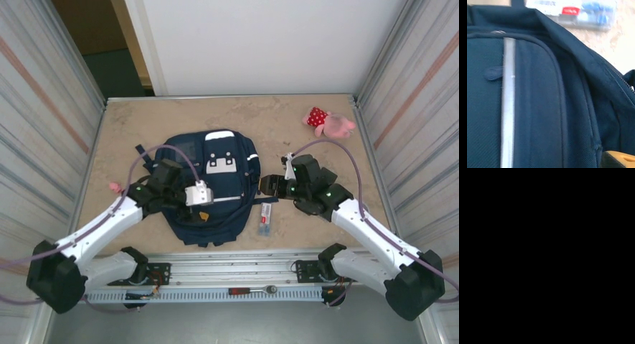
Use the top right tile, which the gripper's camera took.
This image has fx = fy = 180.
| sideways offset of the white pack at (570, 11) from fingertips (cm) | right 5.3 |
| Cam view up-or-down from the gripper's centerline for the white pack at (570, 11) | up |
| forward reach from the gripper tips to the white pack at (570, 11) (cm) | 20.3 |
